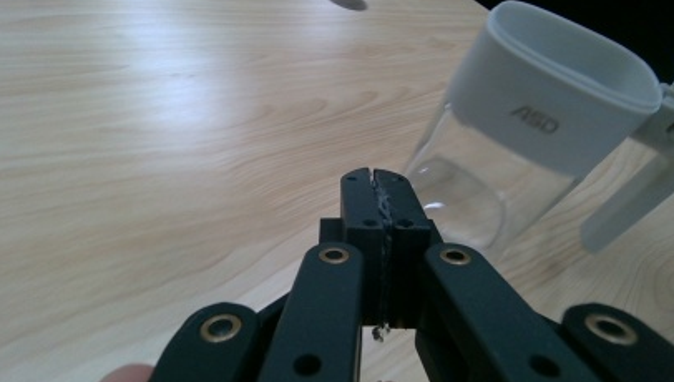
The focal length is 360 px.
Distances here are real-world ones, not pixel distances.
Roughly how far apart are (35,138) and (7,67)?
0.062 m

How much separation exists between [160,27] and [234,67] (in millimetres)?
67

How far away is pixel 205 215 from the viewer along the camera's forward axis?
0.558 feet

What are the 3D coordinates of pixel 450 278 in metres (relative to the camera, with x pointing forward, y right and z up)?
(0.067, 0.021, -0.016)

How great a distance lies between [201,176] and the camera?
185mm

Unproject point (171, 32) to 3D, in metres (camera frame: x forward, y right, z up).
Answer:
(0.265, -0.122, 0.117)

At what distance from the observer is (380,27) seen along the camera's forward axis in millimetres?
378

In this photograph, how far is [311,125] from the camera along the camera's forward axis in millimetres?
237

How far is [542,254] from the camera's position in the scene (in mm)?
216

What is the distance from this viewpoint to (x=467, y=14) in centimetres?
49.0

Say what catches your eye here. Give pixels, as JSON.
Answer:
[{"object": "jar", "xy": [515, 151]}]

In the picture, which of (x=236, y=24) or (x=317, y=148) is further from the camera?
(x=236, y=24)

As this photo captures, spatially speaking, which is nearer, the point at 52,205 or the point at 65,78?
the point at 52,205

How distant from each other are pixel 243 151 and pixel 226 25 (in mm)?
148

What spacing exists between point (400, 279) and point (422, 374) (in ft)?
0.288

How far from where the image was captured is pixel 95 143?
0.180 metres

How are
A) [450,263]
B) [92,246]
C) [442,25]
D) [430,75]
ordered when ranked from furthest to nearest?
[442,25] > [430,75] > [92,246] > [450,263]

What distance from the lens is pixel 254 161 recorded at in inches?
7.94
